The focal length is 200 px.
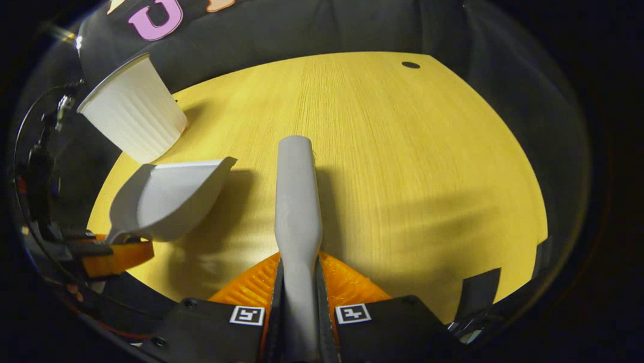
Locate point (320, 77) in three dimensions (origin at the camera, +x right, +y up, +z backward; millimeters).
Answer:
(5, 215, -319)

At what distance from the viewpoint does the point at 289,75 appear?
1.125ft

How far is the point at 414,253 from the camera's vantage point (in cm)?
14.3

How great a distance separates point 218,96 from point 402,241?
16.91 inches

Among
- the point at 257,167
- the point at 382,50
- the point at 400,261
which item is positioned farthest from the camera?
the point at 382,50

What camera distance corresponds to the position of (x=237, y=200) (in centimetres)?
18.8

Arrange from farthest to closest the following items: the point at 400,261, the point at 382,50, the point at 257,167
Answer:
1. the point at 382,50
2. the point at 257,167
3. the point at 400,261

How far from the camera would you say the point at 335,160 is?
8.00 inches

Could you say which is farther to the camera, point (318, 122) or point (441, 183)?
point (318, 122)

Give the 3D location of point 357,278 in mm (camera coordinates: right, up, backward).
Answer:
(23, -62, -100)

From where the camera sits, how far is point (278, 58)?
1.300 feet

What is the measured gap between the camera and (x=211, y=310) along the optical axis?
5.6 centimetres

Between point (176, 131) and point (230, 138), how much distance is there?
12.7cm

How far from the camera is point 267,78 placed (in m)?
0.349

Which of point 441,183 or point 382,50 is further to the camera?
point 382,50

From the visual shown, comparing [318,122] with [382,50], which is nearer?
[318,122]

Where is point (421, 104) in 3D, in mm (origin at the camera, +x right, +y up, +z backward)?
(150, 127, -247)

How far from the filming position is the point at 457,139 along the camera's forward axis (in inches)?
8.01

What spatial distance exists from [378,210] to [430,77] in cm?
34.4

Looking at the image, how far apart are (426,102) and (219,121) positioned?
32.7 centimetres

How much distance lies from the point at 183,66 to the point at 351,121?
0.526 metres

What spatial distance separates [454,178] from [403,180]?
0.202 ft

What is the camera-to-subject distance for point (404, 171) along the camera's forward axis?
0.185 metres
